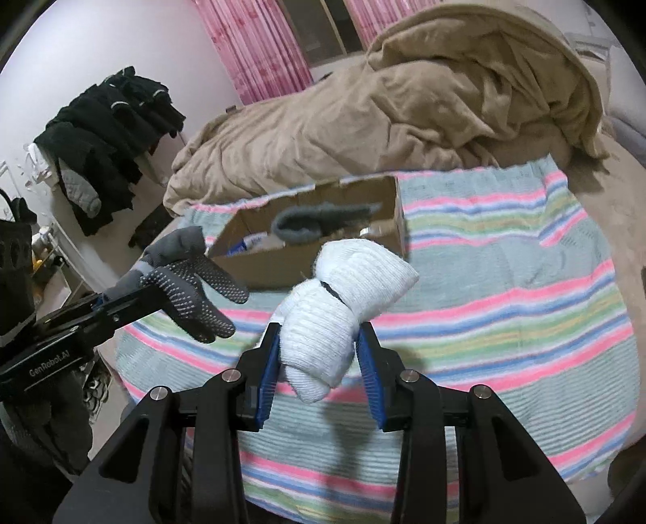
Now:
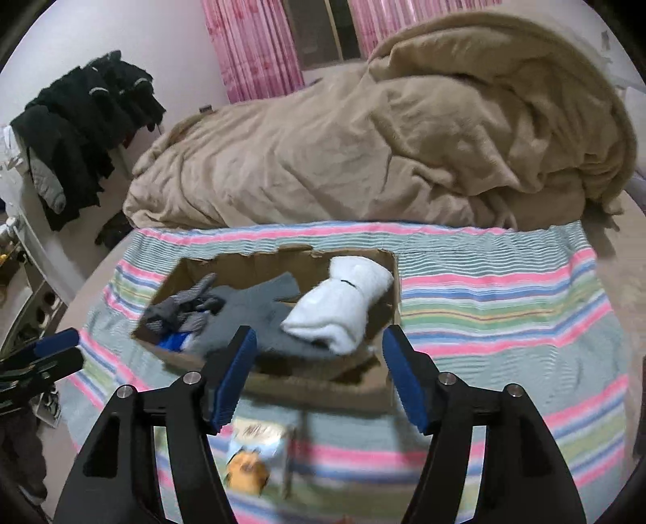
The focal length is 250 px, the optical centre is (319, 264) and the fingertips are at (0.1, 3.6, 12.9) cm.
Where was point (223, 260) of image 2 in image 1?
[274, 203]
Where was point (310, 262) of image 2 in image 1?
[339, 192]
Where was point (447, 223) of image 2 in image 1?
[441, 168]
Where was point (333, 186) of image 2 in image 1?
[350, 150]
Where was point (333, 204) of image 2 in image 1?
[352, 163]
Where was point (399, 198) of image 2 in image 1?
[400, 152]
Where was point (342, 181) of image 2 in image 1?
[357, 146]
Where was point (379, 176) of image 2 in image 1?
[383, 139]
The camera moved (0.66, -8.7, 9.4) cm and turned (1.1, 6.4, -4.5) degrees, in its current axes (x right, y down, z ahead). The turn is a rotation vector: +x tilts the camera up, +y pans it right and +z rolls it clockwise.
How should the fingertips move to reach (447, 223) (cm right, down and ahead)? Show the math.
Same point in image 1: (441, 168)
Lens distortion: too large to triangulate
Depth ≈ 30.3 cm
Right of the camera ≈ 17.4 cm
Down from the camera ≈ -5.6 cm
Offset = (right, down, depth) - fingertips = (17.4, -5.6, 30.3) - (0.1, 3.6, 12.9) = (17.3, -9.2, 17.4) cm
Would closing now pinch that exact spot? no
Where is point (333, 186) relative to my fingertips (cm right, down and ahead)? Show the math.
Same point in image 1: (350, 150)
Lens distortion: too large to triangulate
Depth ≈ 32.3 cm
Right of the camera ≈ 1.9 cm
Down from the camera ≈ -10.5 cm
Offset = (right, down, depth) - fingertips = (1.9, -10.5, 32.3) - (0.1, 3.6, 12.9) = (1.8, -14.1, 19.4) cm
Would closing now pinch that exact spot? no
